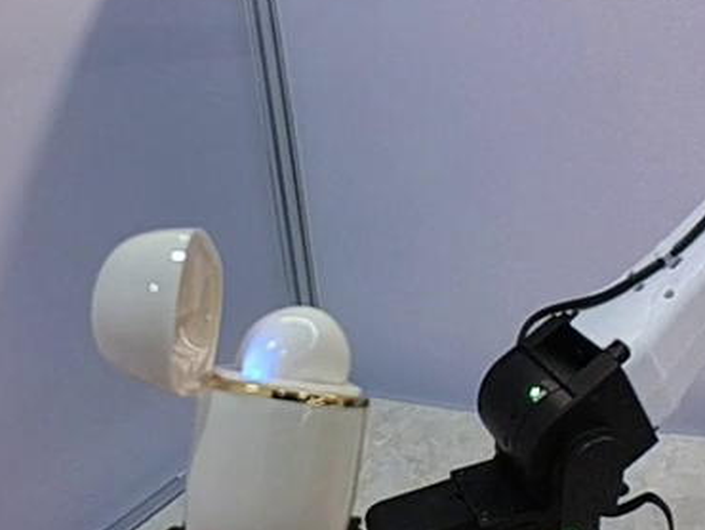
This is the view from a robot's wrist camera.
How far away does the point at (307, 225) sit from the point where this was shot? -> Approx. 93.1 centimeters
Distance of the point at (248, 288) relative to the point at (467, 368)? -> Approx. 31.8 centimeters
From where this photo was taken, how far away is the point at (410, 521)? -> Approx. 30.6 centimeters
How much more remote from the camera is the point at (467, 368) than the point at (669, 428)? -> Approx. 11.8 centimeters
